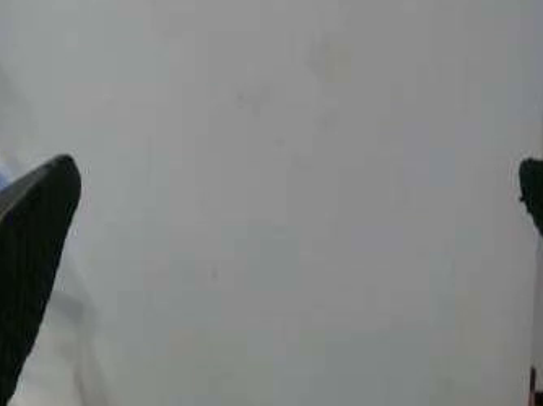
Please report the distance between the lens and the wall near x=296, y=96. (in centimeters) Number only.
43.9

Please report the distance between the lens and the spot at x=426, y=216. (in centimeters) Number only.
44.8

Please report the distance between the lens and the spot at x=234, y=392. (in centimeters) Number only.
43.1

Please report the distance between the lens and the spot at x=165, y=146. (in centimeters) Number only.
42.9

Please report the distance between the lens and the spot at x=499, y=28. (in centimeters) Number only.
45.6

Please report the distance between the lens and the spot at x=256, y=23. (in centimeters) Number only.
43.7

